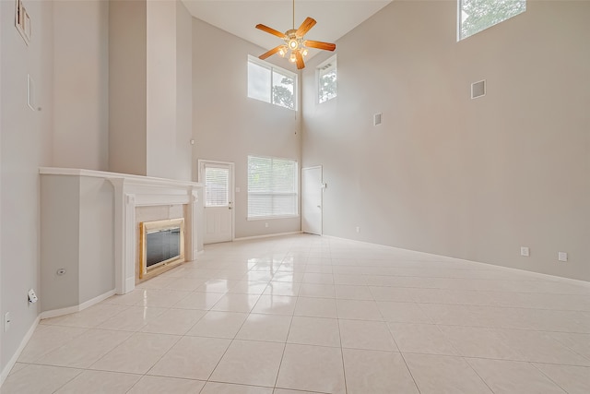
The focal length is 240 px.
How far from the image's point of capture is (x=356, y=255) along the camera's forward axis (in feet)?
15.8

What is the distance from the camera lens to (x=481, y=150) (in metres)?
3.99

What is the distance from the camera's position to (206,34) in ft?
19.0

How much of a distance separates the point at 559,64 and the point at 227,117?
6.09m

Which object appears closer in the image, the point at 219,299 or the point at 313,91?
the point at 219,299

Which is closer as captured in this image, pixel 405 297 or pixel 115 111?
pixel 405 297

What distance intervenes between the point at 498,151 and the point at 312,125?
470cm

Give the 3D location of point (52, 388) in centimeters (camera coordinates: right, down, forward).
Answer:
(-146, 115, 144)

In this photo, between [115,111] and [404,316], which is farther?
[115,111]

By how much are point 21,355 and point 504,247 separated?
5.69 m

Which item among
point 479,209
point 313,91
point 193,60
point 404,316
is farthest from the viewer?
point 313,91

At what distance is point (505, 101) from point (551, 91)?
492 millimetres

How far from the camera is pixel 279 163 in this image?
7.33m

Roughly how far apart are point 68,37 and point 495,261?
6859 millimetres

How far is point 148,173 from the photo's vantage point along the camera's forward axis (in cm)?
349

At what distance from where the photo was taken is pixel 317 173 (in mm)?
7176

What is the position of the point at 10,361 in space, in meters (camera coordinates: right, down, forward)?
(-1.92, 1.11, 1.61)

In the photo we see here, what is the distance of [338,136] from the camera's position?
654 centimetres

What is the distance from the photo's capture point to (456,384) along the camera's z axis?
57.4 inches

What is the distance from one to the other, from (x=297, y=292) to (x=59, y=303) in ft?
7.90

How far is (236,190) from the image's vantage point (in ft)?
20.8

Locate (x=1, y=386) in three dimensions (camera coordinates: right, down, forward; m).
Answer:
(-1.78, 1.15, 1.45)

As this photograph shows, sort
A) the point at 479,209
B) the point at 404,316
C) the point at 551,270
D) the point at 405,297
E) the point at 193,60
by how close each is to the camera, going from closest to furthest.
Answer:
the point at 404,316, the point at 405,297, the point at 551,270, the point at 479,209, the point at 193,60
